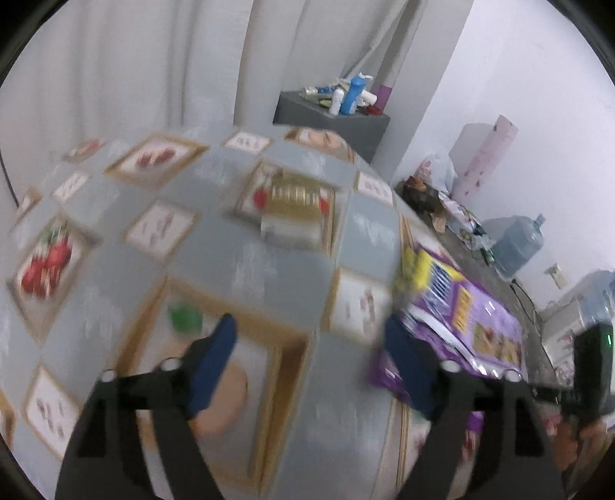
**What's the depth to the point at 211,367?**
7.9 centimetres

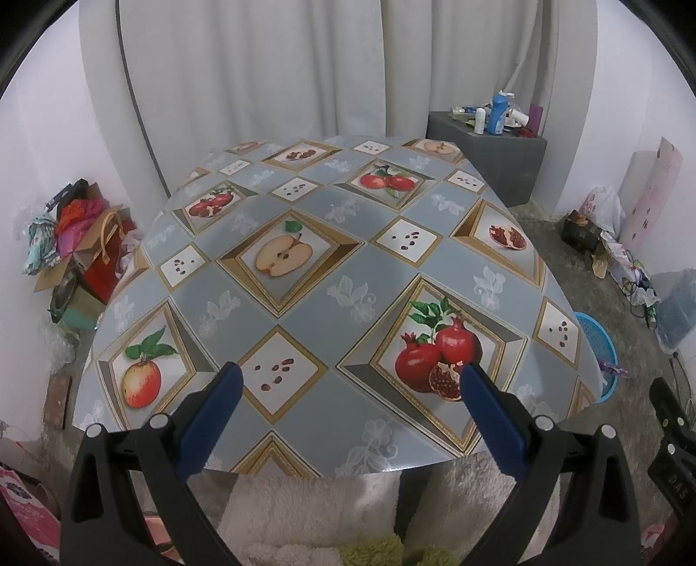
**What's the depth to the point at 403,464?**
16.8 centimetres

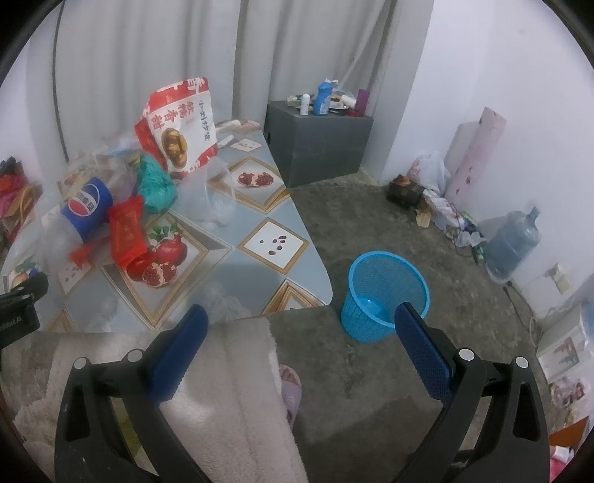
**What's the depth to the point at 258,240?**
30.5 centimetres

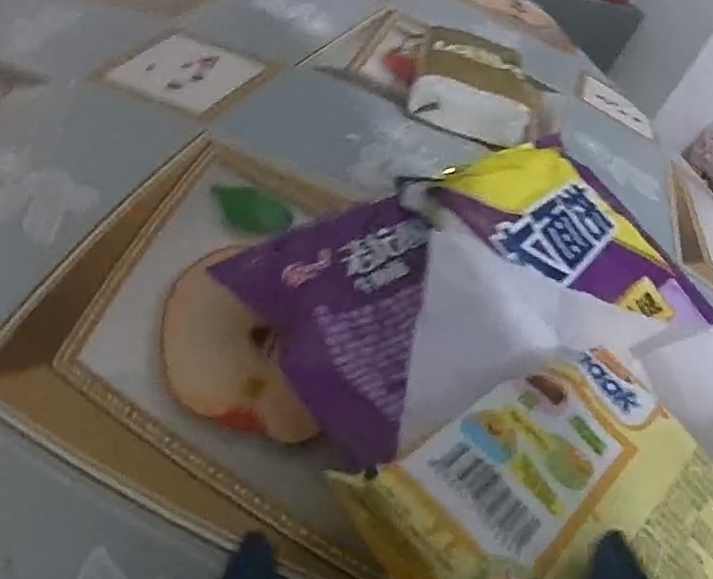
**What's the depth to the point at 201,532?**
12.5 centimetres

